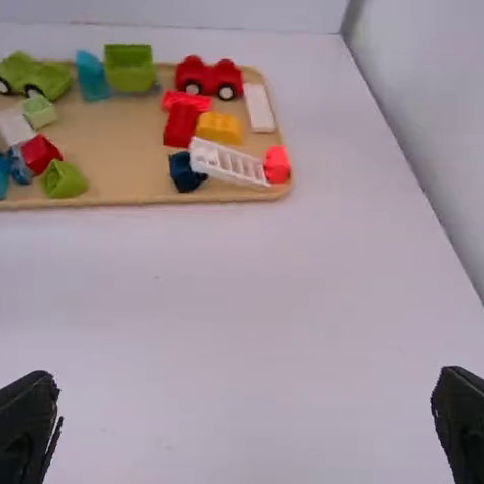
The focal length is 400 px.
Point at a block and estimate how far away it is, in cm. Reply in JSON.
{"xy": [216, 126], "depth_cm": 50.4}
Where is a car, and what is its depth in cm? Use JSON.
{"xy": [18, 75], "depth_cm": 50.7}
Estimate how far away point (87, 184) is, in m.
0.447
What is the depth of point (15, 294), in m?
0.366
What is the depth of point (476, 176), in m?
0.460
